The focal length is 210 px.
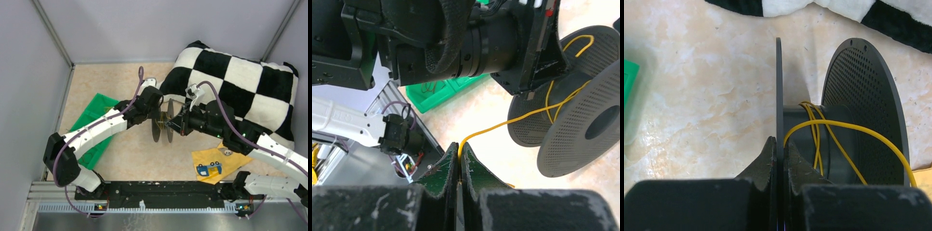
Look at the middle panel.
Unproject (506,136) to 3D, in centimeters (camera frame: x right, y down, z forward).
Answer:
(8.7, 4.5, 45.2)

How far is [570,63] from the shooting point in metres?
0.258

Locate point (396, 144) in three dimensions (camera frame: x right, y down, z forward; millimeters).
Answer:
(-155, 65, 462)

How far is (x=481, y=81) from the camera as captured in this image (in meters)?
0.536

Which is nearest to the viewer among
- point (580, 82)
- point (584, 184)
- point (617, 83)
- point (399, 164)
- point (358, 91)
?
point (617, 83)

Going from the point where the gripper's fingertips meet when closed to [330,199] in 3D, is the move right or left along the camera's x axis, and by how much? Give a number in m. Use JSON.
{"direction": "left", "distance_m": 0.017}

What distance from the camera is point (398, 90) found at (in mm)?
719

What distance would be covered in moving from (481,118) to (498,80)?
10.77 inches

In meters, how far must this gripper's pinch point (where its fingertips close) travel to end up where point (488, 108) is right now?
0.356

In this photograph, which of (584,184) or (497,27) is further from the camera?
(584,184)

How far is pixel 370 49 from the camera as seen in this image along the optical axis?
153 mm

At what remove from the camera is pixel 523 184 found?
0.401 m

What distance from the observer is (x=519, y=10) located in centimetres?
17.2

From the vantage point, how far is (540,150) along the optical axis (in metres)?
0.231

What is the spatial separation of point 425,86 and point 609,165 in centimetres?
47.7

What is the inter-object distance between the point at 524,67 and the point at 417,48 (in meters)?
0.095

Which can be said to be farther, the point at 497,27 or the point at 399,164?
the point at 399,164

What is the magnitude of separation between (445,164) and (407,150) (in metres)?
0.451

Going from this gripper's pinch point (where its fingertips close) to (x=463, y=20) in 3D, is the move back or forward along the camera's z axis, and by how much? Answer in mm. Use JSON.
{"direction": "back", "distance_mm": 32}

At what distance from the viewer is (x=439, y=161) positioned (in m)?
0.104

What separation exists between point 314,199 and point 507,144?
1.412 ft

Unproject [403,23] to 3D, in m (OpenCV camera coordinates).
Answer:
(-0.035, -0.051, 0.115)

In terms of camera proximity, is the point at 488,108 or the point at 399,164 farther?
the point at 399,164

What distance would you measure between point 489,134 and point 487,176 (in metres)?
0.395

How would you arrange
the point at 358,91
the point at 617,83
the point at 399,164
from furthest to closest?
the point at 358,91
the point at 399,164
the point at 617,83

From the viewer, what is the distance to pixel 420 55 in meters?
0.153

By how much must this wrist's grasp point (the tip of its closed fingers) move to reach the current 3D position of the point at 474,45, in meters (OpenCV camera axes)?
(0.011, -0.078, 0.017)
